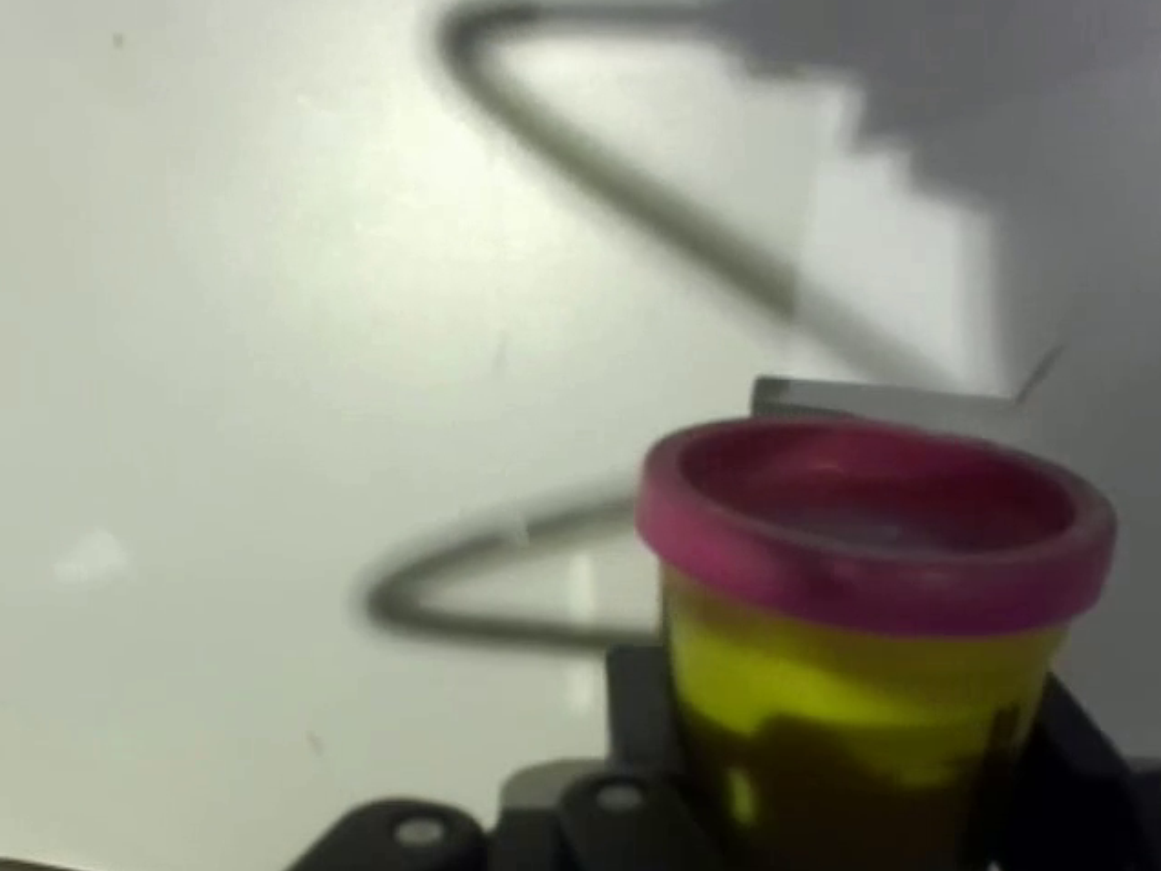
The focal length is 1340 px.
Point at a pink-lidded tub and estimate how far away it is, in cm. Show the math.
Position in the image: (873, 660)
Edge pixels: (661, 608), (1013, 756)
Size in the image = √((1013 − 661)² + (756 − 608)²) = 382 px
Real size ≈ 3.9 cm
Depth = focal length × real size / size in the image = 1340 × 3.9 / 382 = 13.7 cm
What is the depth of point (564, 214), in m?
0.18
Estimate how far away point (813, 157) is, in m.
0.18
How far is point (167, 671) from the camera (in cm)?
21.7
